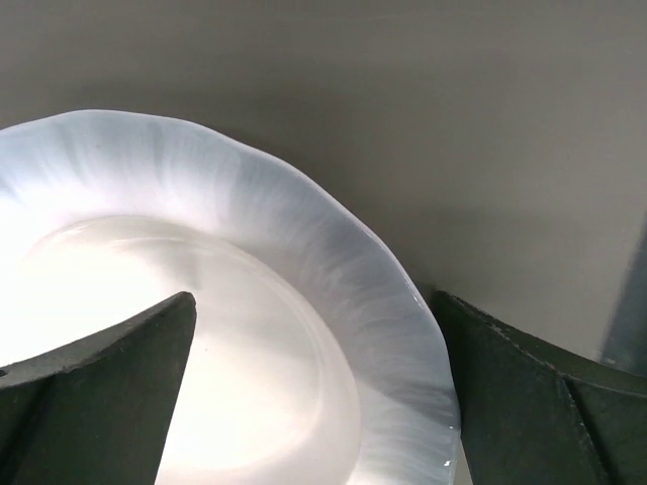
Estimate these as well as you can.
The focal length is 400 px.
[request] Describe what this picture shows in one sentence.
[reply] A glossy, pale round dish with a slightly wavy rim sits on a plain grey-brown surface, with one dark gripper finger over the dish and the other just outside its rim.
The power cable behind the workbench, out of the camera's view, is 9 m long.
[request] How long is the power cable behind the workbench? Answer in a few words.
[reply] 9 m
[request] From where this photo was taken, how far away is the pale grey-white plate @ [234, 334]? Answer in a sentence.
[reply] The camera's distance to the pale grey-white plate @ [234, 334] comes out to 15.4 centimetres.
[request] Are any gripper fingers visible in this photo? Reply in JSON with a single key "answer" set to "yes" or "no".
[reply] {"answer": "yes"}
[request] Taking depth into account, what's the distance between the pale grey-white plate @ [234, 334] and the spot at pixel [69, 379]? Answer in a sentence.
[reply] The actual distance between the pale grey-white plate @ [234, 334] and the spot at pixel [69, 379] is close to 8.2 centimetres.
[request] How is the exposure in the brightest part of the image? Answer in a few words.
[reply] Overexposed, washed out to white
